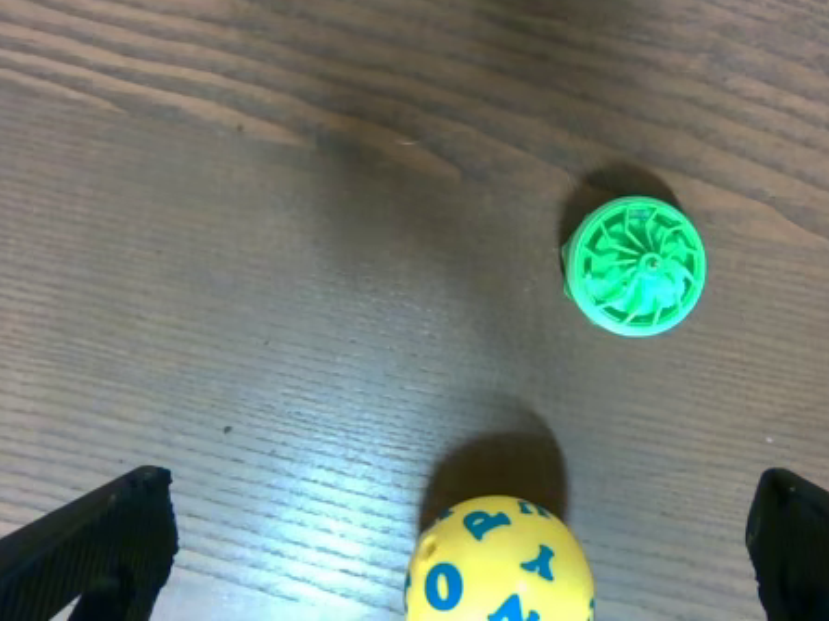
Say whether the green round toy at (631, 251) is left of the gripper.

no

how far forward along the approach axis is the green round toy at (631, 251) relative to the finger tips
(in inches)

5.3 in

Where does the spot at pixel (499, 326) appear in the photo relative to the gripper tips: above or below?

above

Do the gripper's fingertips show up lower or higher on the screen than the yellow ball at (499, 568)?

higher

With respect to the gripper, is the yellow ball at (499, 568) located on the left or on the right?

right

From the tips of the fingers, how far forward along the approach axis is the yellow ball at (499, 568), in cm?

6.0 cm

